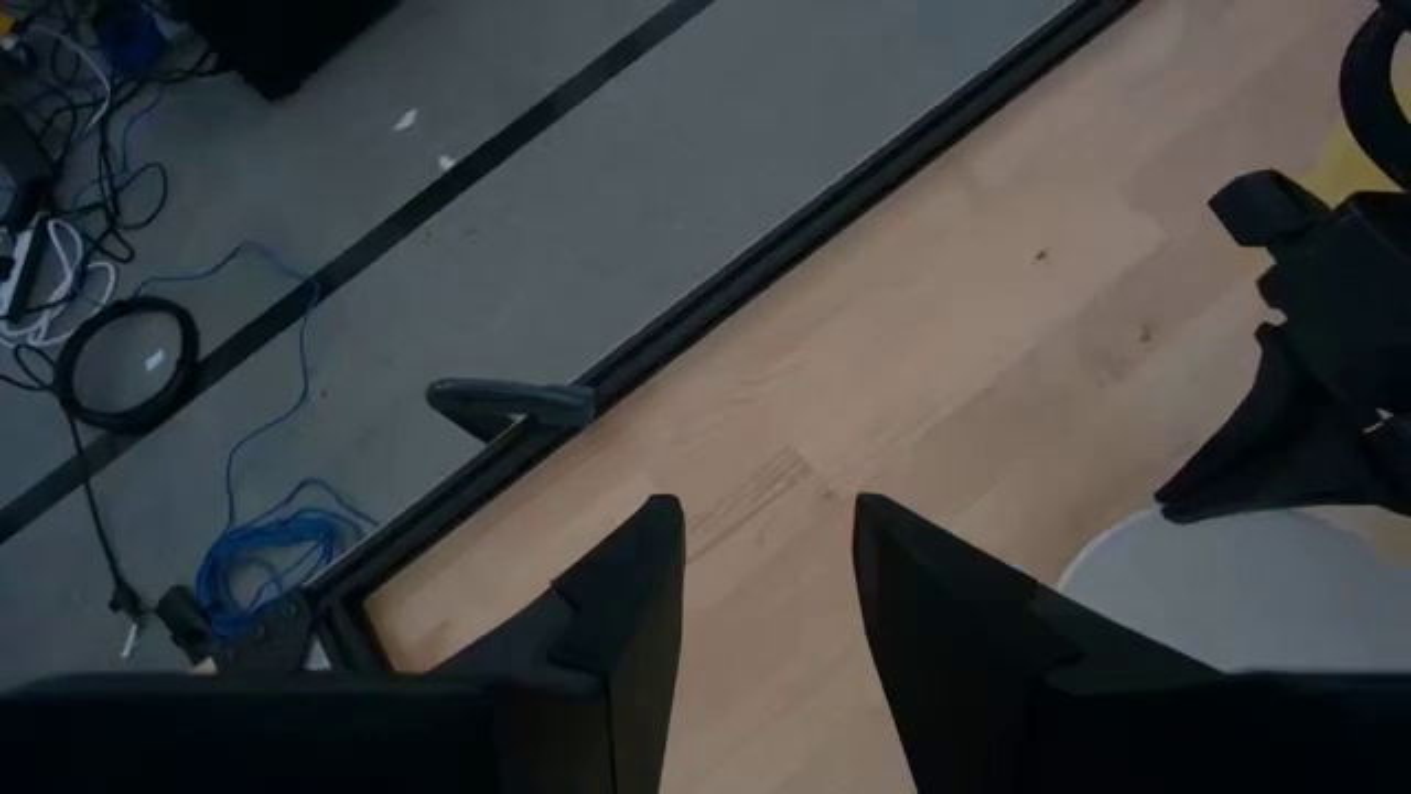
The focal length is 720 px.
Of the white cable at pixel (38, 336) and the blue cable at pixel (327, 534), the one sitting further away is the white cable.
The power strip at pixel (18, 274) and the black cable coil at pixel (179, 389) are 565 millimeters apart.
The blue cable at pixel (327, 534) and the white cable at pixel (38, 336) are 905 millimeters apart.
